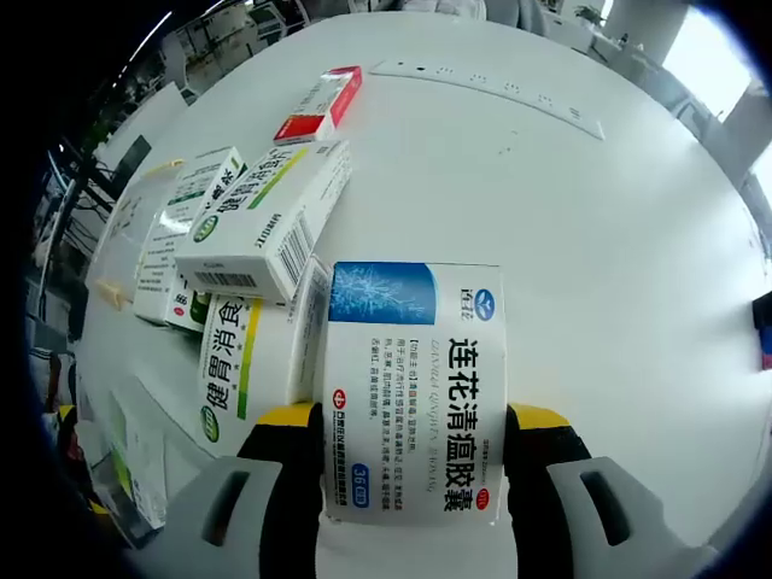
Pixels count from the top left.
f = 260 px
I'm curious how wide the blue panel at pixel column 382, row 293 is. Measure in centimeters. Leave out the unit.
2.6
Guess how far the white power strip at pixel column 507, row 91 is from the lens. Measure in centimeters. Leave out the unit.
21.2
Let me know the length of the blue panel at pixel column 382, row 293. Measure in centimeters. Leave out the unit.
4.3
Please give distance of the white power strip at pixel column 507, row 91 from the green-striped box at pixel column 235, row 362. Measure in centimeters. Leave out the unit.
35.2
